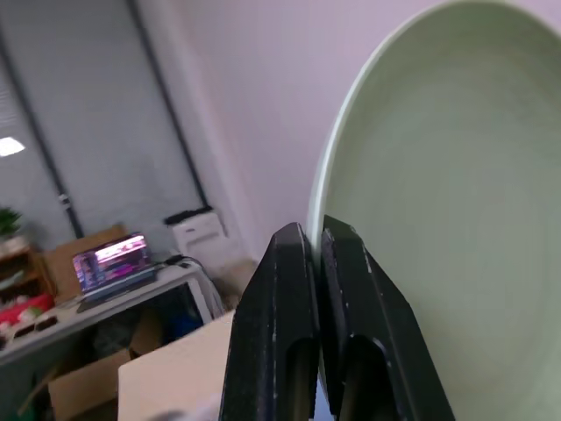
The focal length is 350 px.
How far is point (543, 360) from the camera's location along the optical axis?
0.465 ft

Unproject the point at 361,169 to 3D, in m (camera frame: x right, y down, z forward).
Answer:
(0.029, -0.013, 0.116)

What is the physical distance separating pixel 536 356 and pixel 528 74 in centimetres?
11.8

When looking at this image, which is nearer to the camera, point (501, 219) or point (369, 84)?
point (369, 84)

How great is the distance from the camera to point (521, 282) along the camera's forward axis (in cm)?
14.6

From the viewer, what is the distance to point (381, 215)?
118 millimetres

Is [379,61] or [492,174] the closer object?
[379,61]

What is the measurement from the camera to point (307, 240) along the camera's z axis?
0.084m

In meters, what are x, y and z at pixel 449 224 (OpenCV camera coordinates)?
(0.065, 0.005, 0.129)

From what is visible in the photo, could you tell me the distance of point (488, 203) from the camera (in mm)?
141

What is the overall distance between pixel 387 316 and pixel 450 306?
0.081m

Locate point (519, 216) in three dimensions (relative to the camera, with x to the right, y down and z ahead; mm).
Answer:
(106, 3, 148)

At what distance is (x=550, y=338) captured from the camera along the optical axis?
5.68 inches

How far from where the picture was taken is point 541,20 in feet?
0.416

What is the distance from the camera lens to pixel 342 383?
0.065 m

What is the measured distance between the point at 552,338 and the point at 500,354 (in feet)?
0.088

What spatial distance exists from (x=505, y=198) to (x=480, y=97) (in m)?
0.044

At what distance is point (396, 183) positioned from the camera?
0.398 feet

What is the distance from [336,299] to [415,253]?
6.5 cm

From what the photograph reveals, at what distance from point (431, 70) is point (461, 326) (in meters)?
0.097
